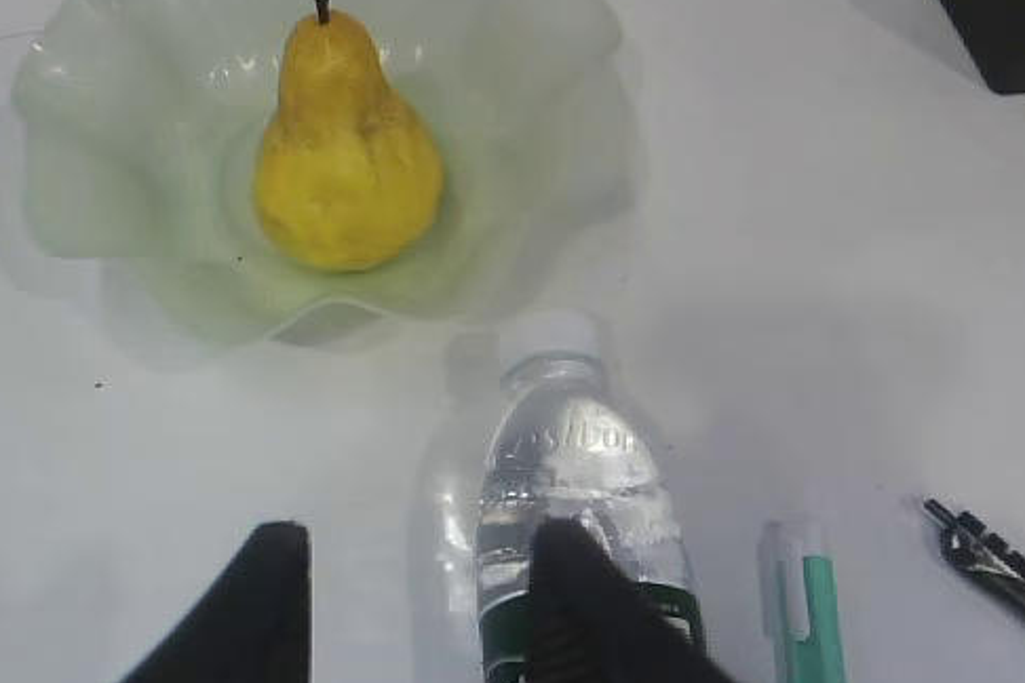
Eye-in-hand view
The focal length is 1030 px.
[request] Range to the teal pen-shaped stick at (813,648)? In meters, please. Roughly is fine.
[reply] 0.30 meters
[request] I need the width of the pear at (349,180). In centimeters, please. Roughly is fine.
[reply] 6 centimeters
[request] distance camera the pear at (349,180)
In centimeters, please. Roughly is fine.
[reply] 34 centimeters
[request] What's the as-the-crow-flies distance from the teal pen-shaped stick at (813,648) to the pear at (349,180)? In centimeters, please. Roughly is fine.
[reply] 20 centimeters
